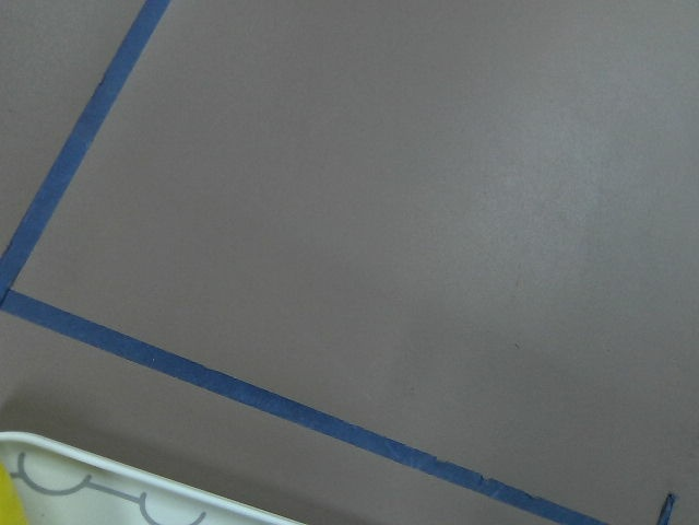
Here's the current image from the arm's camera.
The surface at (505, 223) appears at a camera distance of 12.0 inches.
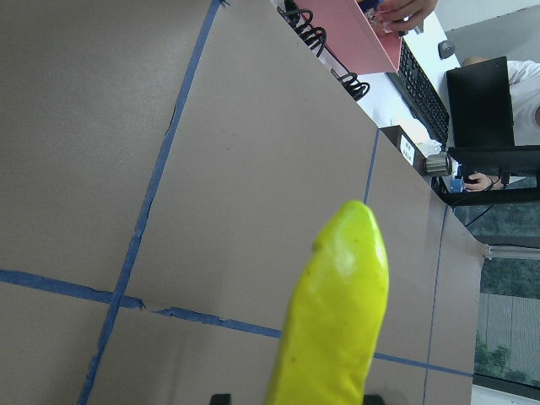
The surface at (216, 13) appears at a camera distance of 17.3 inches.
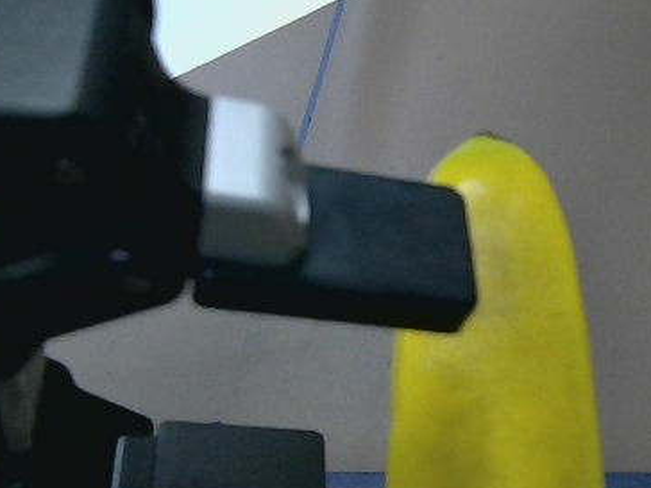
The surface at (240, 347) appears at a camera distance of 21.0 inches.
